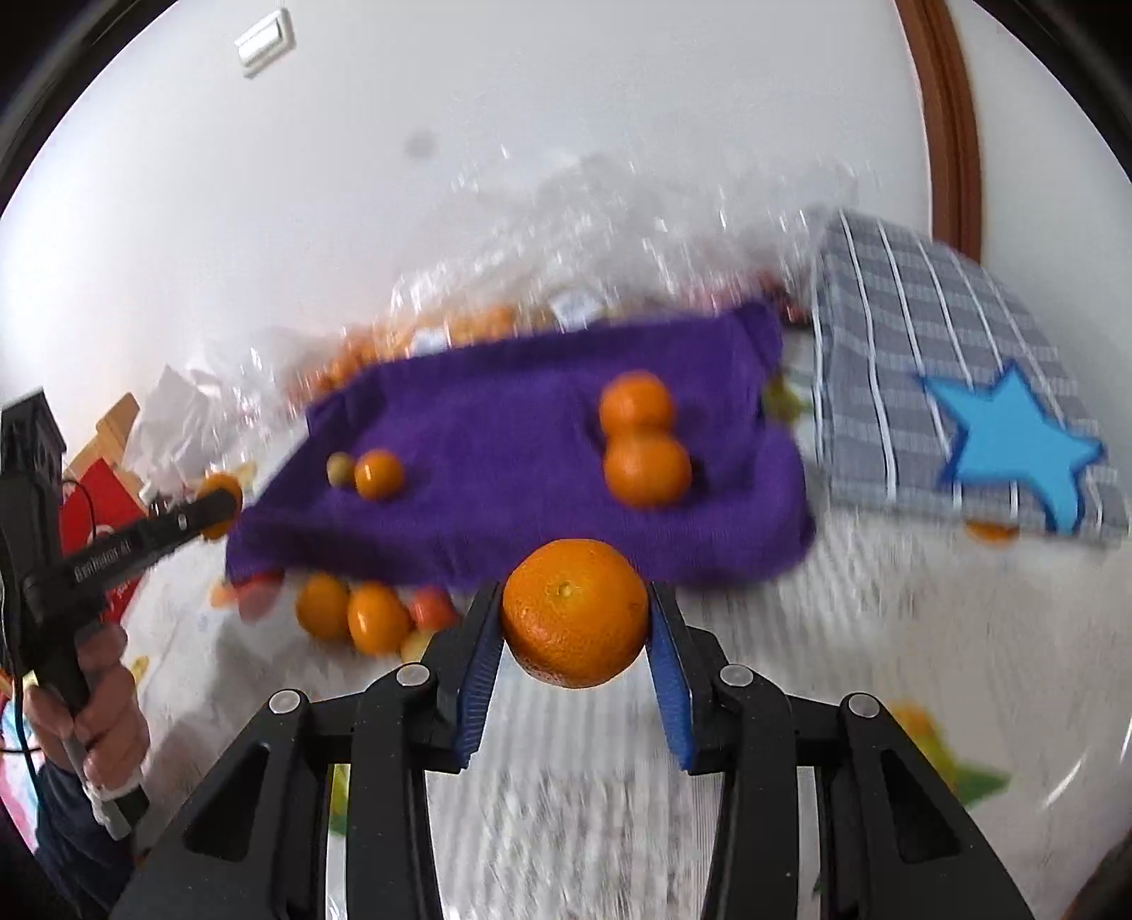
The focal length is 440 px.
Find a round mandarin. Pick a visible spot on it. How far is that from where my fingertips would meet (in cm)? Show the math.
Where the fingertips would meet: at (576, 600), depth ≈ 12.9 cm
Round mandarin: at (575, 613), depth ≈ 9.9 cm
Ahead = object depth − fingertip depth = 9.9 − 12.9 = -3.0 cm
Right of the fingertips ≈ -0.1 cm
Down from the fingertips ≈ -0.5 cm
Distance = √(ahead² + right² + down²) = √((-3.0)² + (-0.1)² + (-0.5)²) = 3.0 cm
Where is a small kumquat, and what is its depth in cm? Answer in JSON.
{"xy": [379, 474], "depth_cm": 26.1}
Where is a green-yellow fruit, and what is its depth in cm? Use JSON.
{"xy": [340, 469], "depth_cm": 28.8}
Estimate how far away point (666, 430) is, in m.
0.24
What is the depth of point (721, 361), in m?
0.29
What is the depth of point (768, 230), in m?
0.27
